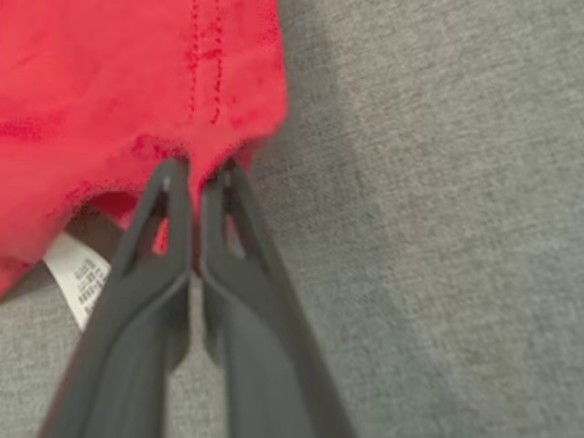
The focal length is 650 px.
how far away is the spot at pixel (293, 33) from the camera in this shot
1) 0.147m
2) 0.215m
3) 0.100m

1

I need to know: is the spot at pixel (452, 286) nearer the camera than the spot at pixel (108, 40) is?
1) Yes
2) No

1

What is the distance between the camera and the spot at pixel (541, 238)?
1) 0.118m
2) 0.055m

1

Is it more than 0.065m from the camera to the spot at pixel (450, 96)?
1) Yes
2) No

1

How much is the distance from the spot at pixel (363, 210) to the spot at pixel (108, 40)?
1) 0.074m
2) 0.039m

1

